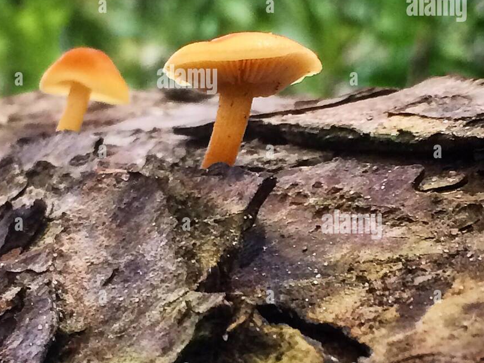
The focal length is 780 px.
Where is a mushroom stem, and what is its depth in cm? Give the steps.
Position in the image: (229, 128)
Edge pixels: (208, 167), (240, 92)
Size in the image = sqrt((240 - 208)**2 + (167 - 92)**2) = 82 px
True size ~ 1.3 cm
Depth = focal length * true size / size in the image = 780 * 1.3 / 82 = 12.4 cm
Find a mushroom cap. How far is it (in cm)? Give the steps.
Position in the image: (245, 62)
Edge pixels: (164, 65), (319, 62)
Size in the image = sqrt((319 - 164)**2 + (65 - 62)**2) = 155 px
True size ~ 2.4 cm
Depth = focal length * true size / size in the image = 780 * 2.4 / 155 = 12.1 cm
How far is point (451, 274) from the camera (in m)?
0.110
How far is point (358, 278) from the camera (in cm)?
11.2
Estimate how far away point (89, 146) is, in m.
0.139
